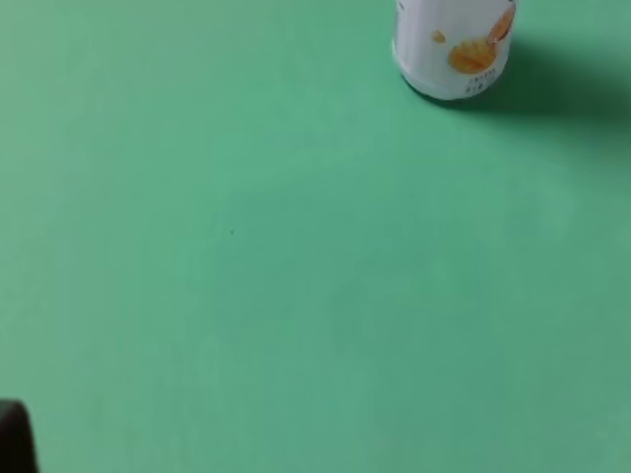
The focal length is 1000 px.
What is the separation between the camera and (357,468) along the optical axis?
1.153ft

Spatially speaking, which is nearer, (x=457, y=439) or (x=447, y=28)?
(x=457, y=439)

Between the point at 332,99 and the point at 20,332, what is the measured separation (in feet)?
0.520

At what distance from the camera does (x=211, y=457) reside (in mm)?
355

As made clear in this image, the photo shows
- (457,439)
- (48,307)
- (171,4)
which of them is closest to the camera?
(457,439)

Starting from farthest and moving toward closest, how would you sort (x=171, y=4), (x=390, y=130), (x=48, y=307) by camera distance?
1. (x=171, y=4)
2. (x=390, y=130)
3. (x=48, y=307)

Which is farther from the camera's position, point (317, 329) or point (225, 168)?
point (225, 168)

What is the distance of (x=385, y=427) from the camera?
35.8 centimetres

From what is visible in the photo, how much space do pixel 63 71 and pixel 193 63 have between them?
0.056 meters

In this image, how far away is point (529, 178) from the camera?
1.341ft

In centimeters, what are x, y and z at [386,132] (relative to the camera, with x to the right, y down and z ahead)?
(3.0, -4.4, 42.2)

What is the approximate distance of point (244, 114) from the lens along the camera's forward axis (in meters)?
0.429

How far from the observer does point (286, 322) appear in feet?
1.246

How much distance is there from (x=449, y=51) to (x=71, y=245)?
0.168 metres

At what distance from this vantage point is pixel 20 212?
407 millimetres

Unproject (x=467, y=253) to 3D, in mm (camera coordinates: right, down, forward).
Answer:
(60, 7, 392)

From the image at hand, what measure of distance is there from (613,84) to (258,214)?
0.546ft

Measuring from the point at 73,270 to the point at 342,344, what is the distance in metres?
0.109

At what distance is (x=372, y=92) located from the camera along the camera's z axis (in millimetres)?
433

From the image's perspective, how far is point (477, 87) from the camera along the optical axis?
1.381ft

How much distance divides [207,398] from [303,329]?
43 millimetres

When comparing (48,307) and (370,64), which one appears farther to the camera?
(370,64)

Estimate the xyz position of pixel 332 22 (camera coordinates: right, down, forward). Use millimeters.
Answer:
(8, -98, 453)
